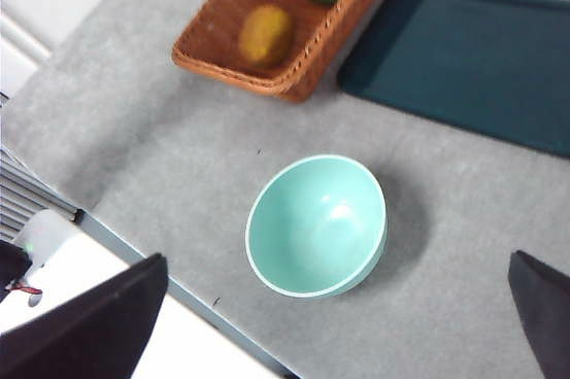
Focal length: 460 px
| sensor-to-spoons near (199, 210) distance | spoons not visible |
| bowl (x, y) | (315, 224) |
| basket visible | yes |
